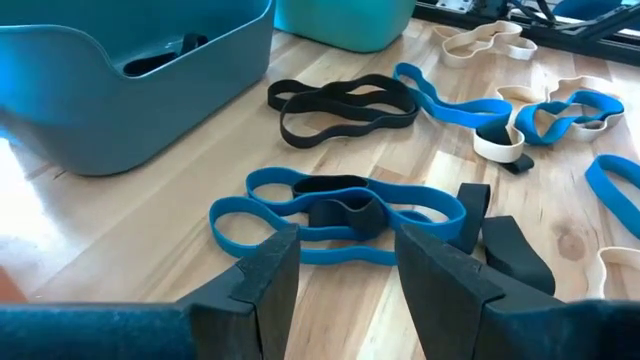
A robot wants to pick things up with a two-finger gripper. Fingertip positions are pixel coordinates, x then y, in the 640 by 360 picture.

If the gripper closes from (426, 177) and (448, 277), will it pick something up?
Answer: No

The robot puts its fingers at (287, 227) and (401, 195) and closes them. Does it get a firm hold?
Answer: No

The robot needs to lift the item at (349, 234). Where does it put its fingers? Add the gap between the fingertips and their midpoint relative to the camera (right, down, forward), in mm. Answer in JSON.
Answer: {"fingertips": [[347, 266], [348, 168]], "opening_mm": 88, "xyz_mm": [18, 19, 227]}

